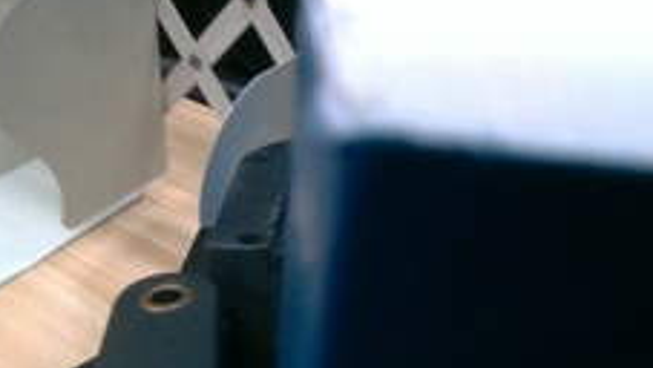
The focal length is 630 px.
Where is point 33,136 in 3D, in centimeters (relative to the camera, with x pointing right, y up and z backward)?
(-14.1, 2.3, -30.4)

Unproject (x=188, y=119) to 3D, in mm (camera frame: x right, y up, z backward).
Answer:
(-105, 50, -478)

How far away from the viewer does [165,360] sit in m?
0.07

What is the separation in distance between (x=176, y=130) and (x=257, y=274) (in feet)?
1.30

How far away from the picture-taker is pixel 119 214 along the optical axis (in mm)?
384

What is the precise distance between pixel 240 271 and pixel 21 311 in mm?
281

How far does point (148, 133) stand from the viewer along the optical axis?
0.37 metres

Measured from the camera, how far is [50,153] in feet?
1.04

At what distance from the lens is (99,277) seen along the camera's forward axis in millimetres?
342

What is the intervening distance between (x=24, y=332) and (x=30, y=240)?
66 millimetres

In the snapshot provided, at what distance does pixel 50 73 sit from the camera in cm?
29.6

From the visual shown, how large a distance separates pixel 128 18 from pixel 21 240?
14.1cm

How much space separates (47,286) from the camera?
0.34 meters

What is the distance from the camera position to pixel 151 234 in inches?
14.63

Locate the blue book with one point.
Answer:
(617,234)
